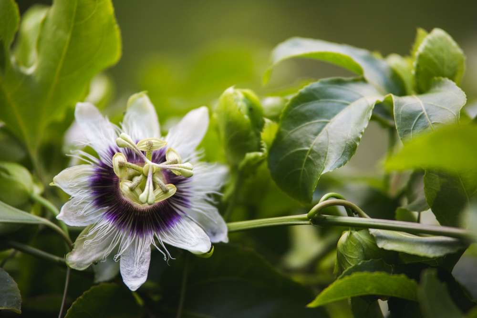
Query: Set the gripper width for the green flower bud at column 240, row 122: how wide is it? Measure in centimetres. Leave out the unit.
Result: 1.8
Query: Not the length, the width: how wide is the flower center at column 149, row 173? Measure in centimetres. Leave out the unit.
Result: 2.6
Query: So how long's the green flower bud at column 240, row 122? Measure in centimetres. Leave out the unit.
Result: 2.8
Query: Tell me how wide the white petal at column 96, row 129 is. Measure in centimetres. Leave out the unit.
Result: 1.1
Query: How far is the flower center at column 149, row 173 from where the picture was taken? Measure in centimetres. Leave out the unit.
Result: 25.3
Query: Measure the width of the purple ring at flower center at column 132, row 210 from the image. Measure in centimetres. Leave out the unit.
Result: 3.6
